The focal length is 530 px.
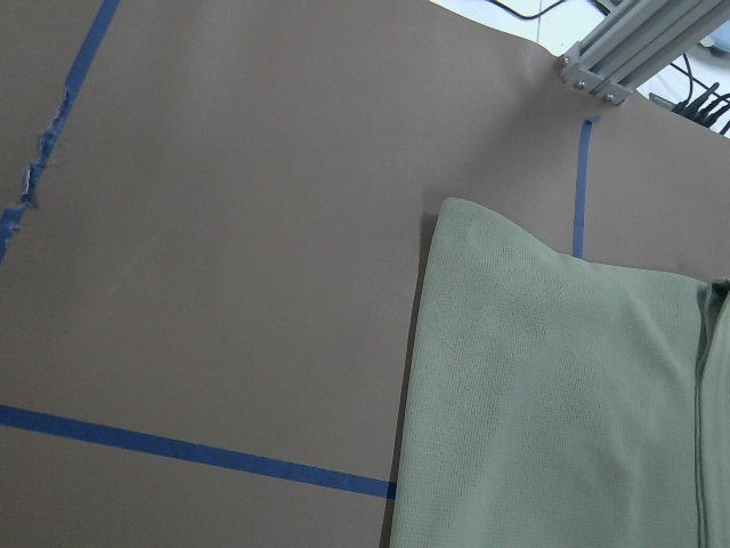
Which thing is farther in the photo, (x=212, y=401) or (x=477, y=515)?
(x=477, y=515)

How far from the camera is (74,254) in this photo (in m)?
0.32

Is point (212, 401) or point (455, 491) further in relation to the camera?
point (455, 491)

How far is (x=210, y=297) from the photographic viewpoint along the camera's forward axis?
33.6 centimetres

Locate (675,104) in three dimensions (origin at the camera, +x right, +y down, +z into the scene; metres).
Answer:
(0.387, -0.216, 0.660)

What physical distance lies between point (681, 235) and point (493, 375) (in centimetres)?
25.1

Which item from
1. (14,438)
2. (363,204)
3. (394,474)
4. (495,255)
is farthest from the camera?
(495,255)

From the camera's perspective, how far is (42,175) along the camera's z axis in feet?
1.06

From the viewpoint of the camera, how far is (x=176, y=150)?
0.35m

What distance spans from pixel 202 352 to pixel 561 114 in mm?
373

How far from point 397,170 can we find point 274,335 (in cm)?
16.0

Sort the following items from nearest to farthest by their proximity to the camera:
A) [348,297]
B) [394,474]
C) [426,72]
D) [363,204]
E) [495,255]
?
[394,474]
[348,297]
[363,204]
[495,255]
[426,72]

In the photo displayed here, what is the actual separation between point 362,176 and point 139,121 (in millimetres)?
157

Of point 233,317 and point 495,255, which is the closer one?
point 233,317

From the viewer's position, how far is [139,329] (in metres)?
0.32

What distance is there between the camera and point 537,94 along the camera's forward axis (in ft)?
1.57

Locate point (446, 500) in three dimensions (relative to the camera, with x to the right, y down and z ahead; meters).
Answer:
(0.053, 0.145, 0.345)

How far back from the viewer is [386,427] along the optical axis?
13.76 inches

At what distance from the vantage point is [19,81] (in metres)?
0.33

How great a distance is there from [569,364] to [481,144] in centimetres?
19.1

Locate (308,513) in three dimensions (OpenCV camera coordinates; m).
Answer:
(-0.034, 0.142, 0.320)

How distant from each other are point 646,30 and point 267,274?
14.10 inches

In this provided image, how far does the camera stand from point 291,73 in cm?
40.1
